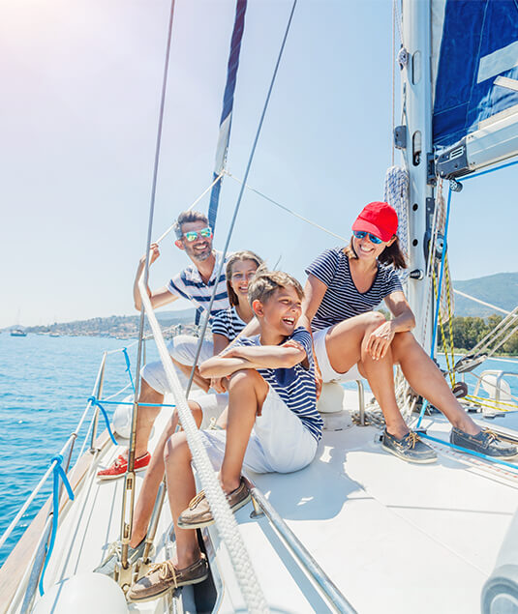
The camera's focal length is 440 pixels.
Edge to edge, the red sneaker spans 0.09m.
The actual length of the red sneaker is close to 0.28m.
A grasp on the brown boat shoe at (167,579) requires a jaw opening of about 0.08m.
To fit around the red baseball cap, the fingers should spread 0.16m.
The estimate for the length of the brown boat shoe at (167,579) is 0.23m.
Physically, the coiled white rope at (399,205) is about 0.57m in length.
